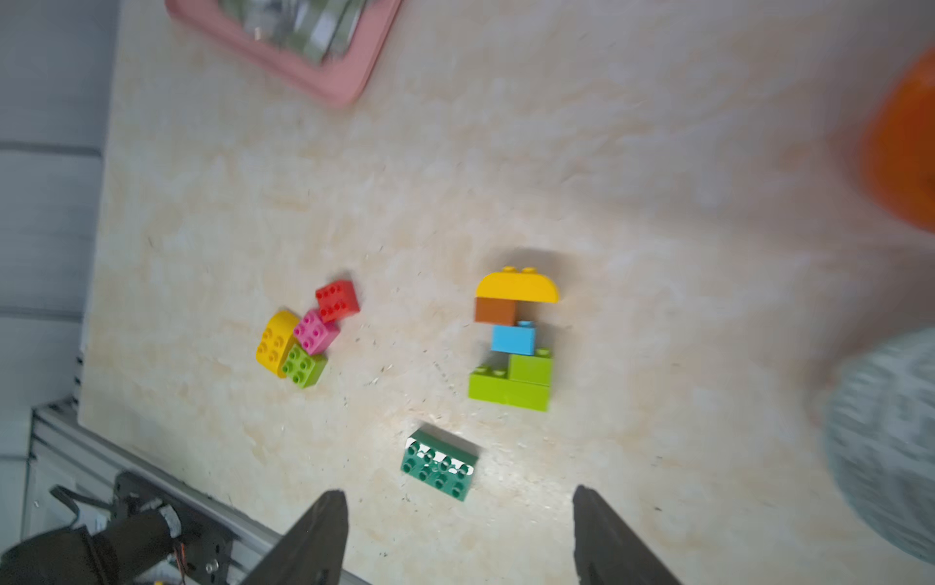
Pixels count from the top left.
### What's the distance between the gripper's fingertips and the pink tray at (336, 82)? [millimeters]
377 mm.

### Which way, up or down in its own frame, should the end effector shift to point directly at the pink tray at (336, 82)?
Up.

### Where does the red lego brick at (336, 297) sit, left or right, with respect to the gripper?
Left.

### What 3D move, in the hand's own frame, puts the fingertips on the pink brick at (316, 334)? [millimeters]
Left: 148 mm, down: 79 mm, forward: 221 mm.

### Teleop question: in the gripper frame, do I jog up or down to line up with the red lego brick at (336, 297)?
Down.

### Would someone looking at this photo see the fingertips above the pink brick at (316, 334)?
No.

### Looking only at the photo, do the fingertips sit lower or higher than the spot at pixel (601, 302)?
Lower.

